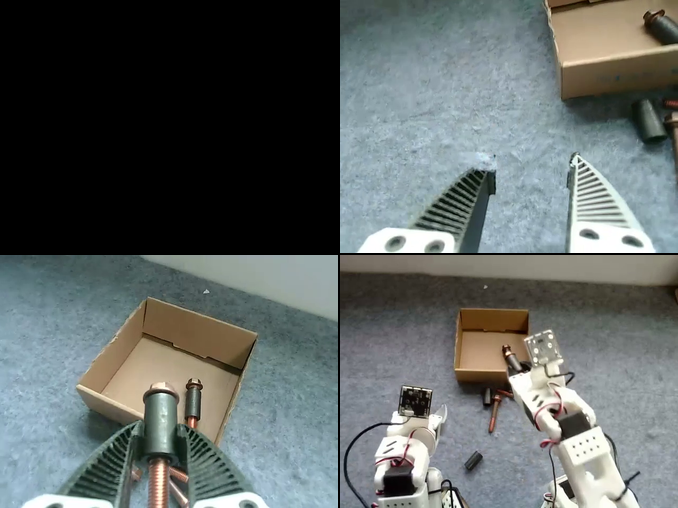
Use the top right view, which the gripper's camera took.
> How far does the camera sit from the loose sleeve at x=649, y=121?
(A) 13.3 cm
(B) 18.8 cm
B
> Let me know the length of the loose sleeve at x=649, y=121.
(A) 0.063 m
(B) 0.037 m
B
